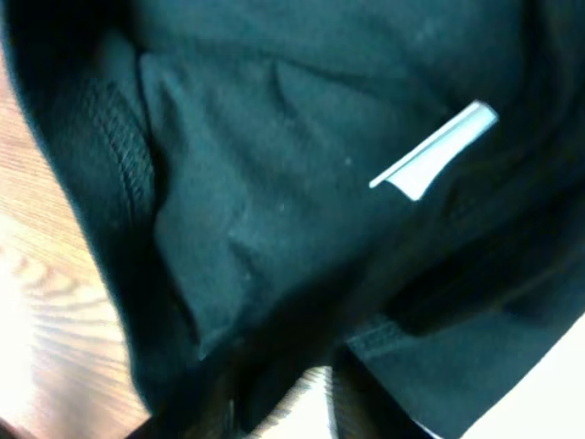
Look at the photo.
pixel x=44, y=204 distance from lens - 26.1 centimetres
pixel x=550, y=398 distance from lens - 13.6 centimetres
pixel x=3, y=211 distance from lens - 29.1 centimetres
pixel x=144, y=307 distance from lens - 20.4 centimetres
